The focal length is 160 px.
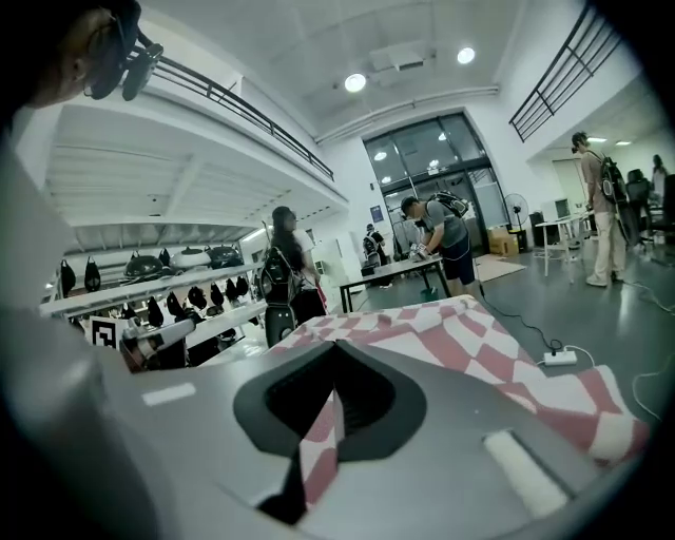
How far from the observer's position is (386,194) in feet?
14.743

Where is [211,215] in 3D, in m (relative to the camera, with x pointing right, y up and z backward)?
(-2.739, 1.039, -2.792)

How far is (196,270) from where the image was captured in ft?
3.070

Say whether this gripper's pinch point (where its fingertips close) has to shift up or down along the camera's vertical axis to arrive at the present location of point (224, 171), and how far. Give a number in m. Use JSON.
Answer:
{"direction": "up", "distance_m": 1.398}

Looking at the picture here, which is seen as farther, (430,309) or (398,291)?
(398,291)

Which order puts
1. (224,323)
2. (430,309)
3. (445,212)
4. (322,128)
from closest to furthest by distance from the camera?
(430,309) < (224,323) < (445,212) < (322,128)

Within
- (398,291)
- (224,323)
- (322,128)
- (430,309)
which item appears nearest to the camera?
(430,309)

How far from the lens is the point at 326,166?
431.5 centimetres

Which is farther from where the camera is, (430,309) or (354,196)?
(354,196)

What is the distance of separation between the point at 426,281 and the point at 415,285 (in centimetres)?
143.4

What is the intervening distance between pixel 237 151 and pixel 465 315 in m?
2.189

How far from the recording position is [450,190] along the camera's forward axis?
3.851 meters

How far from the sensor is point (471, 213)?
11.969 feet

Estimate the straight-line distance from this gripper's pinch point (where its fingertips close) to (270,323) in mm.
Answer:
1262

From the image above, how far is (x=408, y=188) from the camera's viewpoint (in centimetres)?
423.7

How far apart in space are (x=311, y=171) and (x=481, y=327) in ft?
10.249

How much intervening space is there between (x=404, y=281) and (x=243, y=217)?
443.6 centimetres

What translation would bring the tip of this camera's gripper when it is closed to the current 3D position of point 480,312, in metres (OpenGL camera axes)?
(0.391, -0.080, -0.235)

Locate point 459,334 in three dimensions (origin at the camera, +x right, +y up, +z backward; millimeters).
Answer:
(278, -164, -302)

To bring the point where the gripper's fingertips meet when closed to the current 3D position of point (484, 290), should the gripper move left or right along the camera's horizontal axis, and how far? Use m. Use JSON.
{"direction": "right", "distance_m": 2.137}

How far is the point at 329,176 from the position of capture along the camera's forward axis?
4.522 m

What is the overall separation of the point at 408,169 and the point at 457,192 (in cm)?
160.0

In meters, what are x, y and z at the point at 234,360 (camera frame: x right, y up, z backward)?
(-0.935, -0.856, -1.143)

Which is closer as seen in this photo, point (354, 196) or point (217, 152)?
point (217, 152)

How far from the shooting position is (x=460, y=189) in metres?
3.736

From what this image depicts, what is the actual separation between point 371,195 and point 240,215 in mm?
3563

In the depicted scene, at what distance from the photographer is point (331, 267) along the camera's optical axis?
457.2 cm
